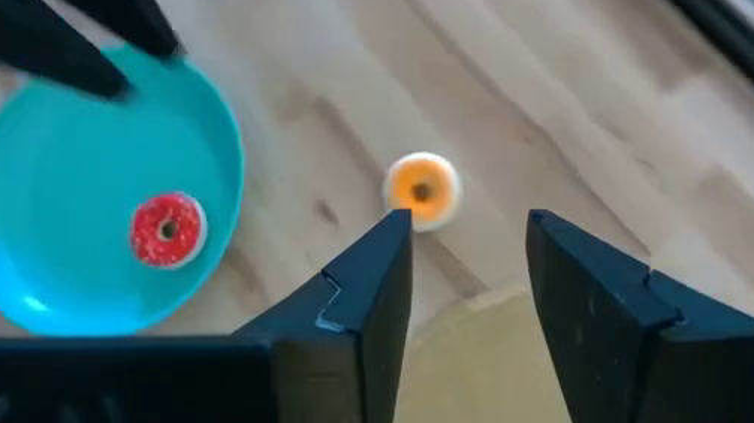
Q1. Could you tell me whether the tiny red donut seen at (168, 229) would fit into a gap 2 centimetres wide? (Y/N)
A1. N

